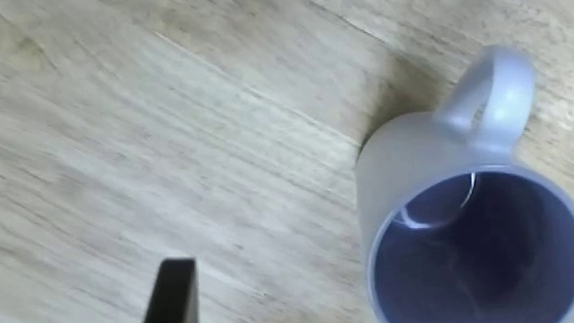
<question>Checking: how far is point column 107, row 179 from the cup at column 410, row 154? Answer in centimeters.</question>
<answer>Roughly 17.5 centimetres</answer>
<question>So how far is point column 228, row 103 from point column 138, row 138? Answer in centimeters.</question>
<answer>Roughly 5.2 centimetres</answer>
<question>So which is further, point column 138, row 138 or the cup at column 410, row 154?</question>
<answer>Point column 138, row 138</answer>
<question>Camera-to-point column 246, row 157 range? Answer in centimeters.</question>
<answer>Roughly 40.8 centimetres</answer>
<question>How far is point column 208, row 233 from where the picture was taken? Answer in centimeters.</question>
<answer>Roughly 42.1 centimetres</answer>
